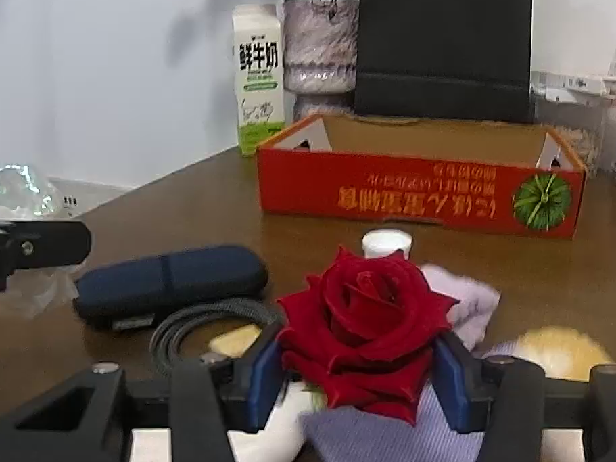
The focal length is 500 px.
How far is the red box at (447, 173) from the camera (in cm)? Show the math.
Physical span ~ 32.3 cm
Opposite edges: (256, 157), (583, 185)
Span in the image = sqrt((583 - 256)**2 + (185 - 157)**2) = 328 px
Depth = focal length * physical span / span in the image = 500 * 32.3 / 328 = 49.2 cm
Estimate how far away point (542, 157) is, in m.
0.634
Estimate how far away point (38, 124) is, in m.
1.184
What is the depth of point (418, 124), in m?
0.678
